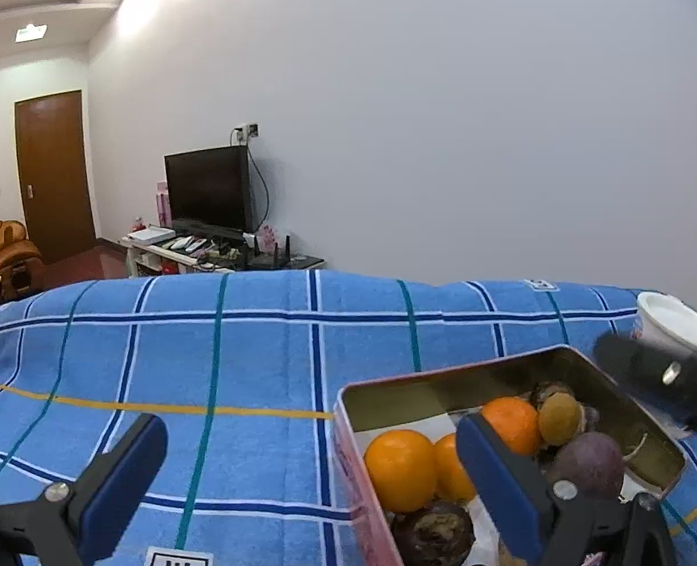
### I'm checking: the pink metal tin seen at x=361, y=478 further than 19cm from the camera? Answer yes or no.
no

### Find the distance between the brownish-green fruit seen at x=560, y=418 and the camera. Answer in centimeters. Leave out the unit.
16.2

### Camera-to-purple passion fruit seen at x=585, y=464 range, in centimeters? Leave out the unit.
13.4

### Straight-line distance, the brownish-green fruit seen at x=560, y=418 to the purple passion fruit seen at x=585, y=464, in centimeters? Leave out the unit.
3.3

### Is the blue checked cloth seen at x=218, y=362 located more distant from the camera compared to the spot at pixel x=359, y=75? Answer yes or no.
no

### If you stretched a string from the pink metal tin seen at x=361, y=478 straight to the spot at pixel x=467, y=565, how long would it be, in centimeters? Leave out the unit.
7.9

